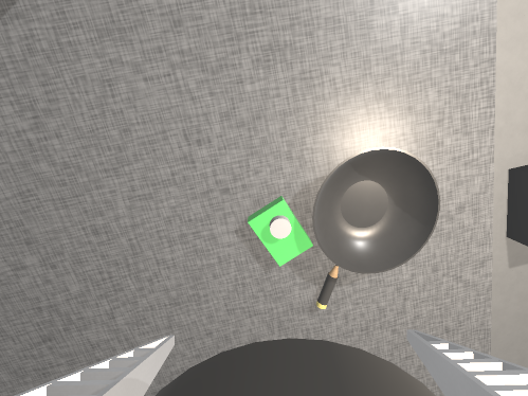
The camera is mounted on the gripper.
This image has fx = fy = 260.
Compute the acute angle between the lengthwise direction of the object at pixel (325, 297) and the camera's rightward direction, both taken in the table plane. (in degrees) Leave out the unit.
73
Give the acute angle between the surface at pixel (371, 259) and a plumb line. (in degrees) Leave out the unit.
34
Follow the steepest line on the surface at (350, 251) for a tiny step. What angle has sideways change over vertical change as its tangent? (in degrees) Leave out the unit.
43
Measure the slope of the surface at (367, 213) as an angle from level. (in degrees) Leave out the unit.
0
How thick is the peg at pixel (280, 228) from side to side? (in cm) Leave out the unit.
3.1
